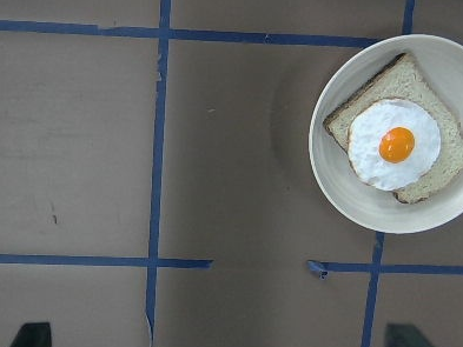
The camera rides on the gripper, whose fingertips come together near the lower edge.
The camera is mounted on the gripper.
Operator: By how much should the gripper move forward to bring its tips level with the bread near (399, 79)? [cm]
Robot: 38.0
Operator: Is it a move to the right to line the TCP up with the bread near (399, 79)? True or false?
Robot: True
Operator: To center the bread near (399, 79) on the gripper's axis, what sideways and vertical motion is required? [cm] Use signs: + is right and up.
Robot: 21.0, 7.8
